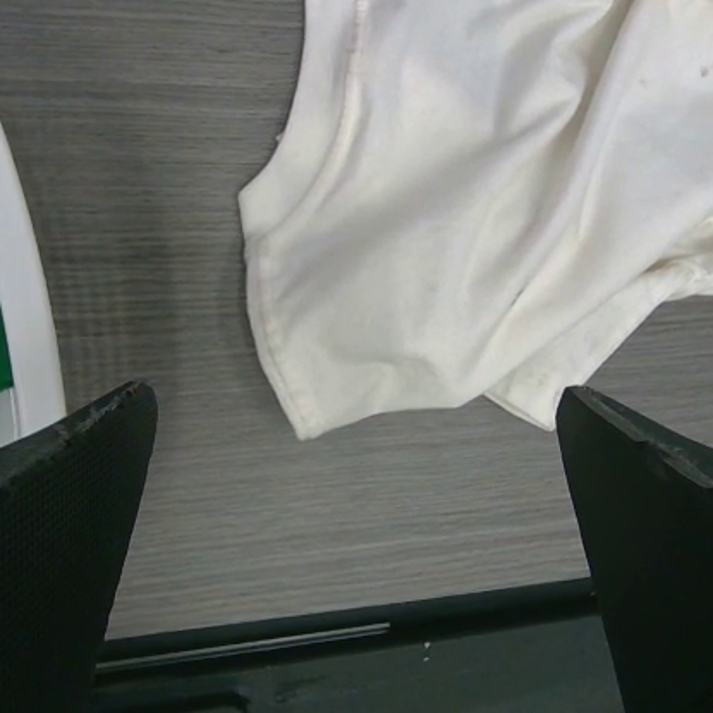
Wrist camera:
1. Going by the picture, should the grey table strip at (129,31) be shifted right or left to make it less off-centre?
Right.
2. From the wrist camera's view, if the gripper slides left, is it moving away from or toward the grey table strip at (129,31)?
Toward.
